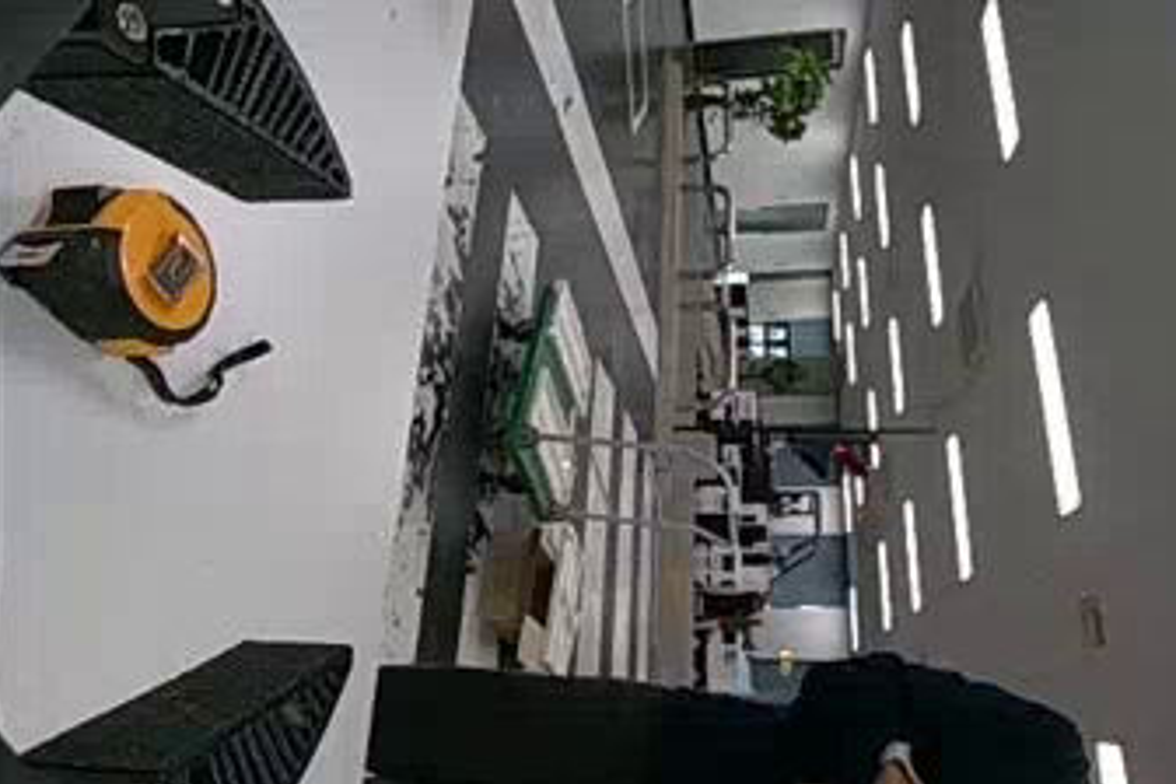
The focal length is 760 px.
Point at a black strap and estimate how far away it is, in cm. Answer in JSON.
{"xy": [260, 348], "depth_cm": 45.8}
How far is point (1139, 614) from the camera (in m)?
3.461
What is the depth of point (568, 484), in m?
3.341
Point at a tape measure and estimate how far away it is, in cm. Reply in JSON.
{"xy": [110, 264], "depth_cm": 32.8}
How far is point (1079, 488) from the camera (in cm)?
413.2
